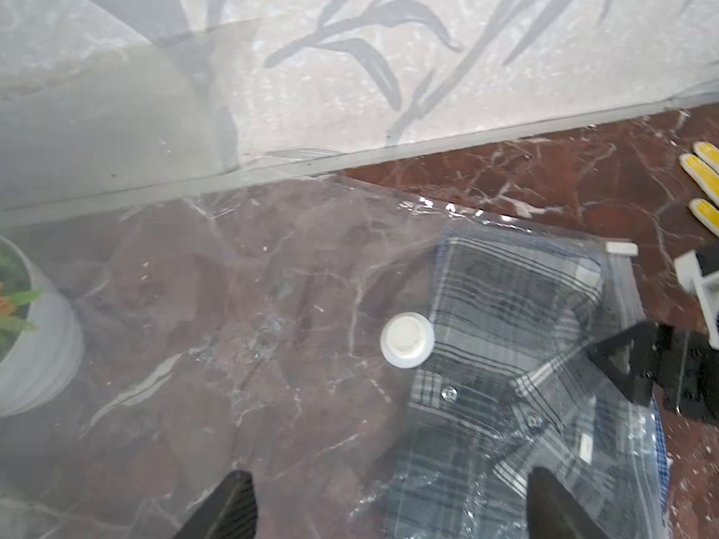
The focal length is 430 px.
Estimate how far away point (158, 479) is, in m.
0.367
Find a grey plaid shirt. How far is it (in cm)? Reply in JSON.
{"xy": [510, 392], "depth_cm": 43.7}
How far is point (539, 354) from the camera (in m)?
0.458
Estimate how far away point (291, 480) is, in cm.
37.9
